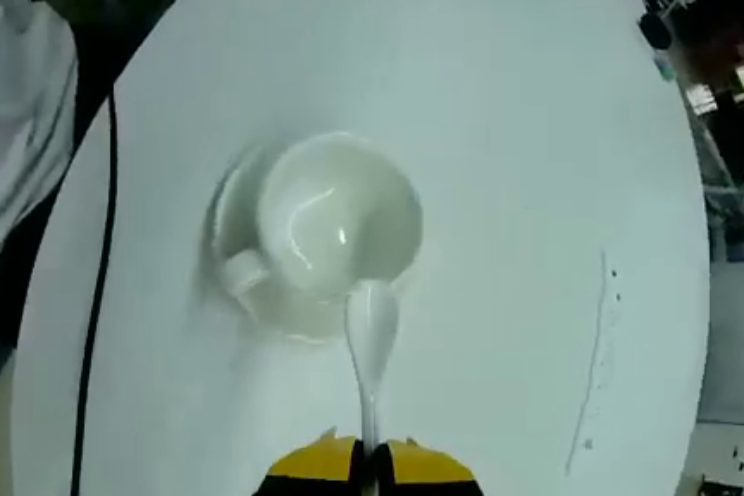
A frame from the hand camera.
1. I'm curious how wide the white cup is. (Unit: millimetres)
92
